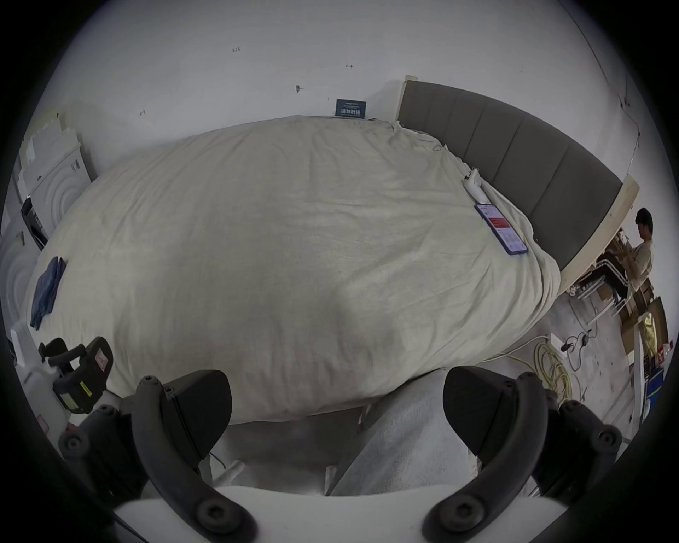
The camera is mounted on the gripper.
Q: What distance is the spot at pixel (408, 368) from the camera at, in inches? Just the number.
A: 8.2
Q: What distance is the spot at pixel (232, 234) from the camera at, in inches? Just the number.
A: 11.2
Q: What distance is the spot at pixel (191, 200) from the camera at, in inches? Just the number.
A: 13.0
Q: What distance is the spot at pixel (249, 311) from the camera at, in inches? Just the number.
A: 8.6
